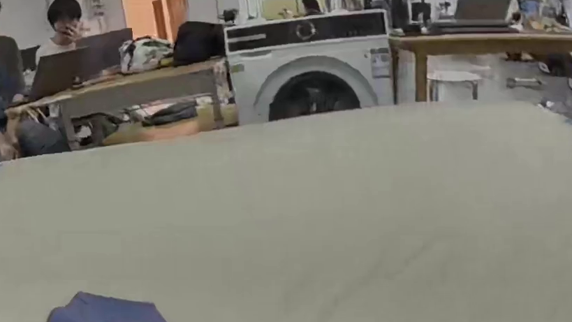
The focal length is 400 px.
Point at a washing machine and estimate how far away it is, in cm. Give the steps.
Position in the image: (309, 66)
Edges: (230, 75), (390, 55)
Span in pixels = sqrt((390 - 230)^2 + (75 - 55)^2) = 161 px
True span ≈ 58.0 cm
Distance = focal length * true span / span in pixels = 400 * 58.0 / 161 = 144.1 cm
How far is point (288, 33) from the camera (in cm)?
132.5
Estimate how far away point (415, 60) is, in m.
1.369
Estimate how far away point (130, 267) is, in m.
0.457
